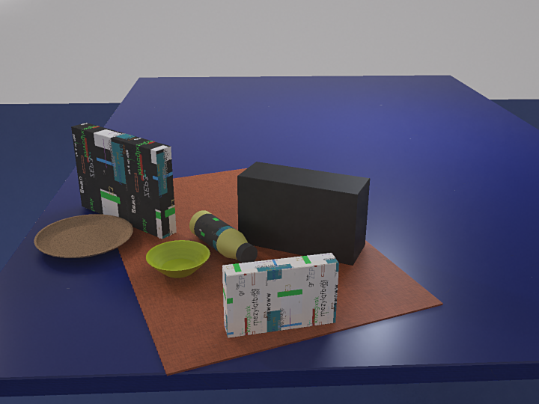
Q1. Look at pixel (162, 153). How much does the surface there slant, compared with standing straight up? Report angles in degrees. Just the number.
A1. 1

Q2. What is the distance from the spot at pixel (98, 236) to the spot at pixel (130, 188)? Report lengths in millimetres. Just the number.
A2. 93

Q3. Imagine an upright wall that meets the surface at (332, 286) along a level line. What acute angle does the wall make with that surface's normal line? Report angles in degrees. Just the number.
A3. 90

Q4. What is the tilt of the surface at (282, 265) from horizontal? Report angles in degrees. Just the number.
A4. 1

